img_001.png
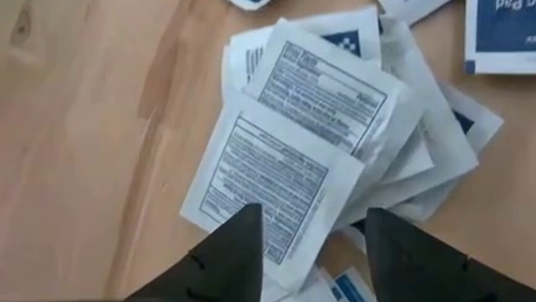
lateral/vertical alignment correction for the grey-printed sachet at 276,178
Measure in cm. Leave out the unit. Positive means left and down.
+1.1, -0.5
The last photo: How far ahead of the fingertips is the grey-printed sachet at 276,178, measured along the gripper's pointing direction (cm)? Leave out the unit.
1.9
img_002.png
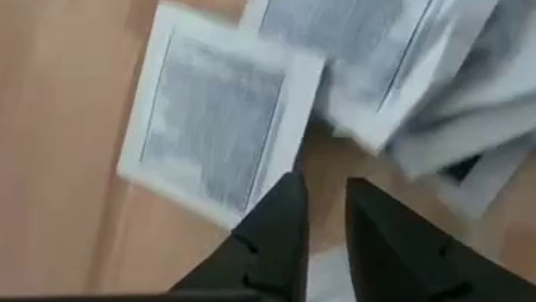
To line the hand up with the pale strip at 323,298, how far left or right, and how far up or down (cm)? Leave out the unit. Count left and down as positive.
+0.0, +2.6
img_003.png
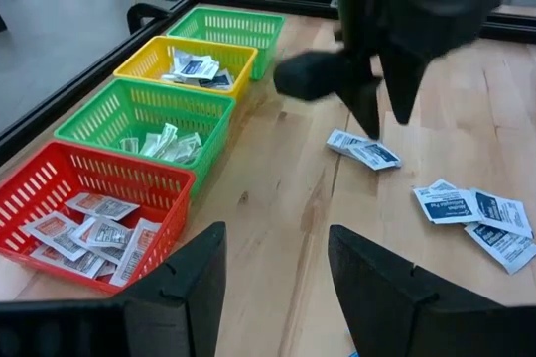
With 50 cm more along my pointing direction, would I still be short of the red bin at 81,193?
no
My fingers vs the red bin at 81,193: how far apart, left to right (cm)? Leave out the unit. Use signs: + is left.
+18.4
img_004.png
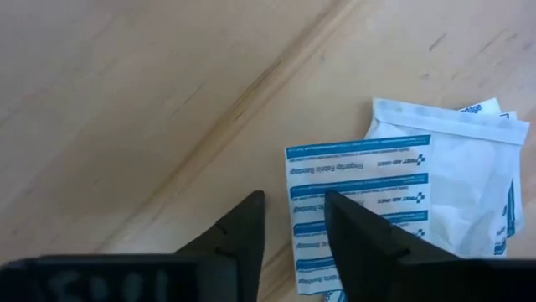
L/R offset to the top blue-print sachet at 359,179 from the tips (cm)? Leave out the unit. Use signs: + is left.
-2.8
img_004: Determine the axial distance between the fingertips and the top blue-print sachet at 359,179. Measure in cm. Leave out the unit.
1.0
